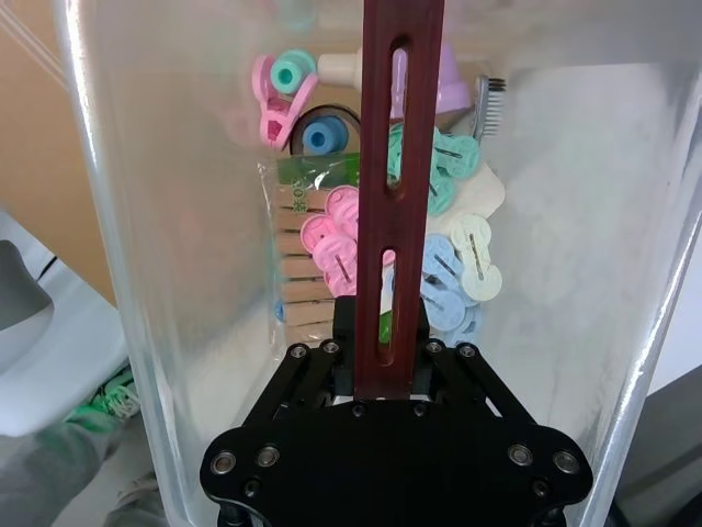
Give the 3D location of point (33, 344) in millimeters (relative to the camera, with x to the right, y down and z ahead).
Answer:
(-351, 89, 474)

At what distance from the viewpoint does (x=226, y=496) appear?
0.099 meters

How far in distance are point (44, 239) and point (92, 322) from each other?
0.275m

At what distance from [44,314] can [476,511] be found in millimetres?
496

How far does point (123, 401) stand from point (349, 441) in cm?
110.1

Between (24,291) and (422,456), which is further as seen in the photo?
(24,291)

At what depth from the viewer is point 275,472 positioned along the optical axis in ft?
0.344

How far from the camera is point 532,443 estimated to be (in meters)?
0.111

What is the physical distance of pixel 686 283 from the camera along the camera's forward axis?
0.361m

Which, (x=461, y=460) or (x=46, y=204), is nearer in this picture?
(x=461, y=460)

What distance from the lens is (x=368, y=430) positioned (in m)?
0.115

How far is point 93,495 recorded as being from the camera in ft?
3.288

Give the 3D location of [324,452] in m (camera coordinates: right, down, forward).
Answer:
(-0.006, 0.048, 0.110)

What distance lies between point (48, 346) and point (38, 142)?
0.412 m

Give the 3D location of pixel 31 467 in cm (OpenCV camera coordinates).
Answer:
(-62.0, 39.6, 83.2)

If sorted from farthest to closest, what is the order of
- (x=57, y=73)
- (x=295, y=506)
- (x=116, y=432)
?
1. (x=116, y=432)
2. (x=57, y=73)
3. (x=295, y=506)

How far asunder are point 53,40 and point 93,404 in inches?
36.04

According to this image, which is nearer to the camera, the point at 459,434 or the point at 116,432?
the point at 459,434

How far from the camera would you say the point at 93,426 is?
0.981 meters

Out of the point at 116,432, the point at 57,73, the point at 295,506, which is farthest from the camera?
the point at 116,432

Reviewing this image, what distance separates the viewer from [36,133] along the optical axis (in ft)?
1.222

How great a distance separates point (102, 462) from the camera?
3.261ft
